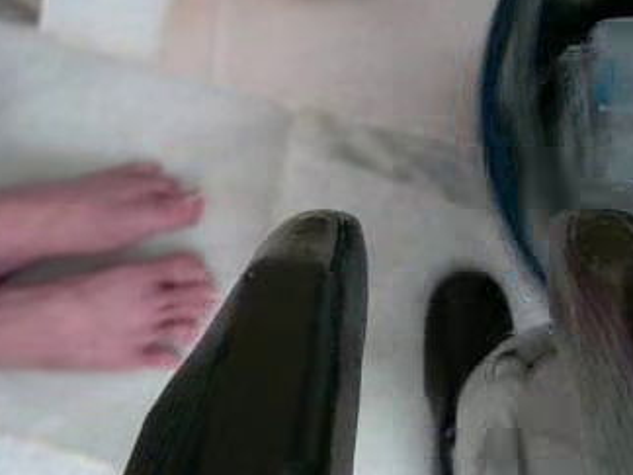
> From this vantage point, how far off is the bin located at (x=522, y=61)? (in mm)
344 mm or so.
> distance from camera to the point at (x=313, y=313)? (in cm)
Approximately 7.3 cm.
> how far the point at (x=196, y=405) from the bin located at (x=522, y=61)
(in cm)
Around 30.8 cm.
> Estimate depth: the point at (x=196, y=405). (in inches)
About 2.6 in from the camera.
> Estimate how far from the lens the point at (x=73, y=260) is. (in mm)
Its depth is about 665 mm.
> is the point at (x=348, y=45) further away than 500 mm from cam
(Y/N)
Y
